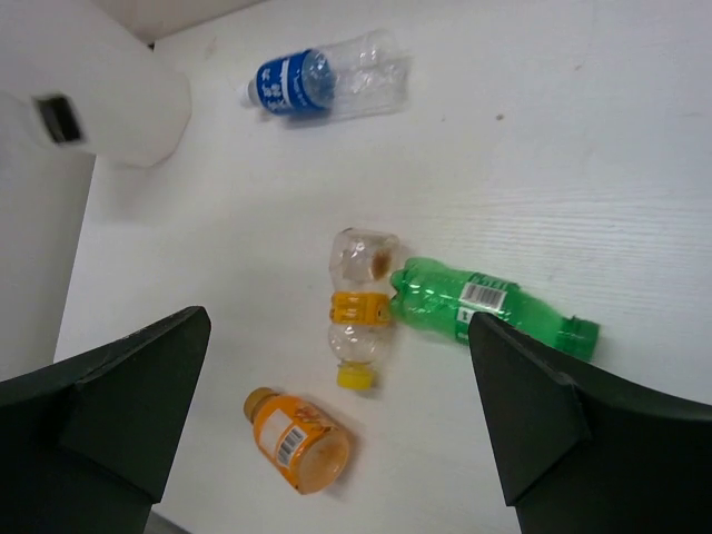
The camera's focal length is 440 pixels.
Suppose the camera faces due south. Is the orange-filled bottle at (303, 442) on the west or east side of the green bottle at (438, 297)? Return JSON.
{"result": "east"}
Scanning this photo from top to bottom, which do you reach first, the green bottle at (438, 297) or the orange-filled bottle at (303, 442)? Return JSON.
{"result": "the green bottle"}
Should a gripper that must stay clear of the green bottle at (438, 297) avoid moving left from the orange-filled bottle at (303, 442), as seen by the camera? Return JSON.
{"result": "no"}
